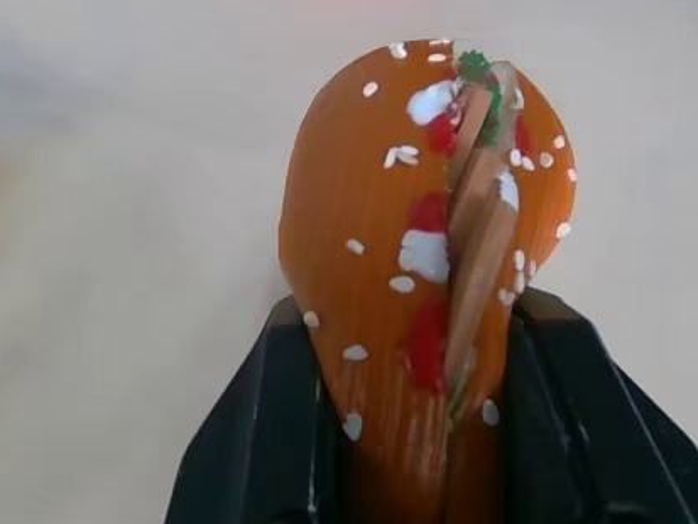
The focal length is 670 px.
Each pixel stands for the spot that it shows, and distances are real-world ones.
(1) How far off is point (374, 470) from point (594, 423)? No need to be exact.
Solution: 21 mm
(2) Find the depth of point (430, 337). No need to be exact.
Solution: 65 mm
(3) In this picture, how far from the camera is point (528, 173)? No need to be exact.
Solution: 79 mm
